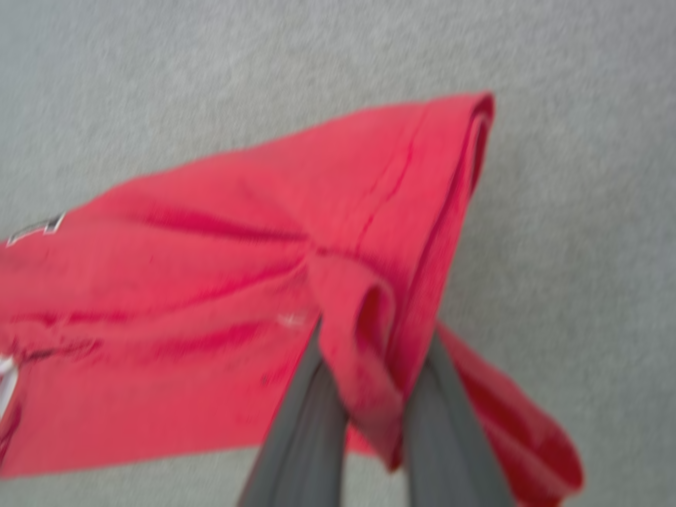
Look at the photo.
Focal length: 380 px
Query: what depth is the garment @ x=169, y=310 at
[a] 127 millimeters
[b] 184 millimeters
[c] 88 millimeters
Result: [b]
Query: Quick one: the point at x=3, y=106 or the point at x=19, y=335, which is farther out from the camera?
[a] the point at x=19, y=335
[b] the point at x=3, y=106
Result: [b]
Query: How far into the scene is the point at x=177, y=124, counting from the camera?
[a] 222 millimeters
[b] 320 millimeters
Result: [a]
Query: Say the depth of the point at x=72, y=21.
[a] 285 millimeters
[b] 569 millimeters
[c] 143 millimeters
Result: [a]
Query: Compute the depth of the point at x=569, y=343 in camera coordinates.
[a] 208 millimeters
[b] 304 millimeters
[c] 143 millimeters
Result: [c]
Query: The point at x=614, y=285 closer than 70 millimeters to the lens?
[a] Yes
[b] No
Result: [b]
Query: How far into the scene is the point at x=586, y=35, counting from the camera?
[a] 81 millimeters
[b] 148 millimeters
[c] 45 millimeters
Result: [b]
